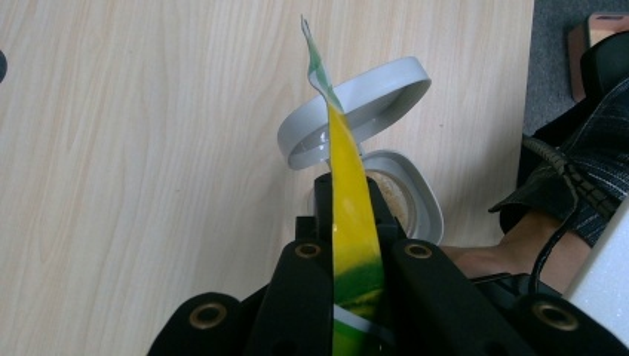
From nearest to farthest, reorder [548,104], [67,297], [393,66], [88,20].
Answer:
1. [393,66]
2. [67,297]
3. [88,20]
4. [548,104]

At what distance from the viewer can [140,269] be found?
28.2cm

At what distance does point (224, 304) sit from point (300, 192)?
0.779ft

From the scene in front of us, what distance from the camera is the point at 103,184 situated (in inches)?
11.30

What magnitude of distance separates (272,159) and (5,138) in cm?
23.8

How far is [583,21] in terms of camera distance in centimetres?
96.0

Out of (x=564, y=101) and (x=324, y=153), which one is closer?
(x=324, y=153)

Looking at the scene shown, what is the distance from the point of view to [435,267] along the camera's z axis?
6.7cm

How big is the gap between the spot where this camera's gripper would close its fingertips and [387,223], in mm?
31

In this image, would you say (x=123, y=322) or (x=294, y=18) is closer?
(x=123, y=322)

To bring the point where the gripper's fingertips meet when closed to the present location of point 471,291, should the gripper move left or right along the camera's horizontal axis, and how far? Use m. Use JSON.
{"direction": "right", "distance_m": 0.019}

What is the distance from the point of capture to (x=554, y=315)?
0.058 meters

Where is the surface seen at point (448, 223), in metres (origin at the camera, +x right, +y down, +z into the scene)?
(0.127, 0.042, 0.303)

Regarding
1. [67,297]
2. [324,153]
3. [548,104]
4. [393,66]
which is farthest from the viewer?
[548,104]

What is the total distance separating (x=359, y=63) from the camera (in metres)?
0.313

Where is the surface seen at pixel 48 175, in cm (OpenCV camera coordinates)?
(-23.8, -0.2, 28.5)

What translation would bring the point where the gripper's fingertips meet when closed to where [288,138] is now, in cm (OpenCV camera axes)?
(-2.0, -2.4, 2.1)

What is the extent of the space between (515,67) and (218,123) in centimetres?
29.9

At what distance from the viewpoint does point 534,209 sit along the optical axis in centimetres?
25.5

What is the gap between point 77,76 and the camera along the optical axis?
295 mm

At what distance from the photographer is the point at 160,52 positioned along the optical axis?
30.1 cm

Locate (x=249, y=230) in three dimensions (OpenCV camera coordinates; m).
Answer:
(-0.058, 0.047, 0.291)

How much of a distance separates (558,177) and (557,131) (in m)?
0.276

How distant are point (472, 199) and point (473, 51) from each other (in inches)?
5.87

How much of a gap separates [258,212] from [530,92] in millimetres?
1047

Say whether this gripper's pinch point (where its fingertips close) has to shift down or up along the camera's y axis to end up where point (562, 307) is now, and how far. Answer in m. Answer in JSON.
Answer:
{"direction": "down", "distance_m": 0.016}

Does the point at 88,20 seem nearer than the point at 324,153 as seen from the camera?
No
